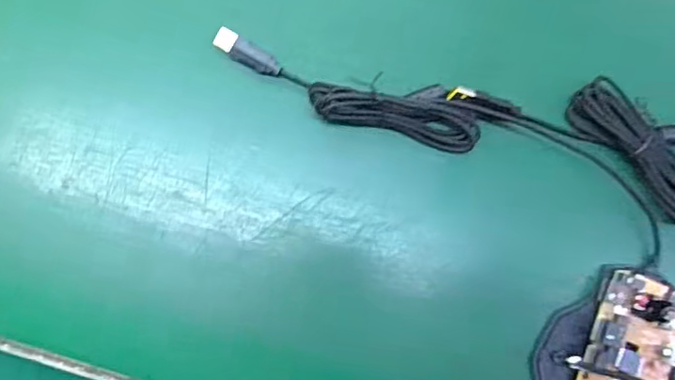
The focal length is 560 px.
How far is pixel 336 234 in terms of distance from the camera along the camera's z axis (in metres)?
0.348

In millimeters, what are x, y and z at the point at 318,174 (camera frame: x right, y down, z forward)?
(-14, -11, 352)

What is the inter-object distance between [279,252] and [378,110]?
0.345 ft

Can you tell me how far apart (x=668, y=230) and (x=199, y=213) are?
0.279 m

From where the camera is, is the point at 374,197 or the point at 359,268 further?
the point at 359,268

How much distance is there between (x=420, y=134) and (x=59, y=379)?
0.855 ft

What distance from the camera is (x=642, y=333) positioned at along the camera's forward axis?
34.6 centimetres

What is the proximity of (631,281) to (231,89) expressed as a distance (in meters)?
0.260

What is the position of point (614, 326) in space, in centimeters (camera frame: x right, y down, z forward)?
(15.2, 7.4, 33.9)

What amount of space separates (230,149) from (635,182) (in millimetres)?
244

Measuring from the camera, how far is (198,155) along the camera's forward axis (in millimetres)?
346

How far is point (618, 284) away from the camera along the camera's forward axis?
34.7 cm

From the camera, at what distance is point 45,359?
0.333 meters

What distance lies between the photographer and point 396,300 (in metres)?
0.458

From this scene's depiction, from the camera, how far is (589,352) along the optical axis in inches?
13.39

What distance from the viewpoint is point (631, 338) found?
34.7cm

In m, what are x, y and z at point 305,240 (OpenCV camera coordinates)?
(-0.021, 0.029, 0.348)

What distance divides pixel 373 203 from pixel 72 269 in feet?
0.777

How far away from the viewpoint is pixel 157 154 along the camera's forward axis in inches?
13.60
